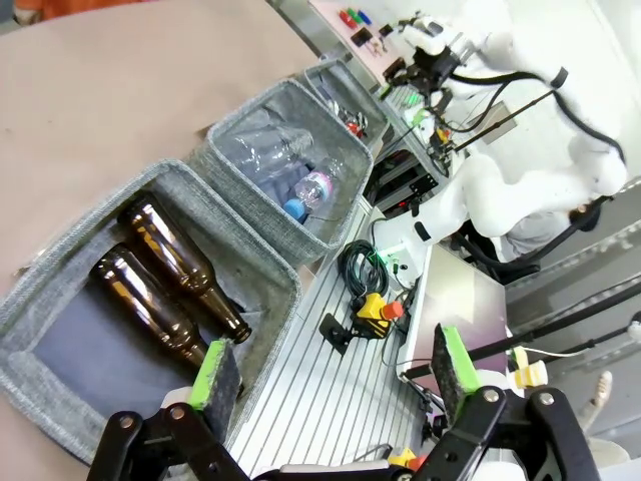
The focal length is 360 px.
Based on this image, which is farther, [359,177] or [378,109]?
[378,109]

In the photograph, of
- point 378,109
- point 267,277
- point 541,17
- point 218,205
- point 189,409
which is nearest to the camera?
point 189,409

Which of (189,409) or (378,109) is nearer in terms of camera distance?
(189,409)

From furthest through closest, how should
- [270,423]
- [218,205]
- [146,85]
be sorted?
[270,423] > [146,85] > [218,205]

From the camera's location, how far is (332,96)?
898 millimetres

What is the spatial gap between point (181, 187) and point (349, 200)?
0.947 ft

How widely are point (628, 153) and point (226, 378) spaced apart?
3.70 meters

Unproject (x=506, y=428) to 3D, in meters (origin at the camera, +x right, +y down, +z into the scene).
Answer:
(0.055, 0.054, 0.088)

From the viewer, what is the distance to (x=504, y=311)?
1164 millimetres

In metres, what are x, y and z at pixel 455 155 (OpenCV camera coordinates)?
(0.905, -0.604, 2.277)

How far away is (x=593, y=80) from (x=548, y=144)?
0.75 metres

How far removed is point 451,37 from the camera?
23.58 inches

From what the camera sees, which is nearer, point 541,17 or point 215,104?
point 215,104

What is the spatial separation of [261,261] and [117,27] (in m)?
0.47

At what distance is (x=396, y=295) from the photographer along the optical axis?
969 millimetres

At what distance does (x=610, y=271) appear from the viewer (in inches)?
95.34

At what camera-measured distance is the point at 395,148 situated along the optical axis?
6.190 ft

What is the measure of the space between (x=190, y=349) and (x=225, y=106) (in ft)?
1.40

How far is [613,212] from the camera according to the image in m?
2.54

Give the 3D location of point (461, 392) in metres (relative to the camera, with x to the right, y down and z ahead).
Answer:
(0.044, 0.045, 0.101)

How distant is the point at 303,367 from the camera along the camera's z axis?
25.50 inches

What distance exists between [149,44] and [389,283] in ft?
2.63

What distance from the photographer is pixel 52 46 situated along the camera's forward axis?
362 millimetres
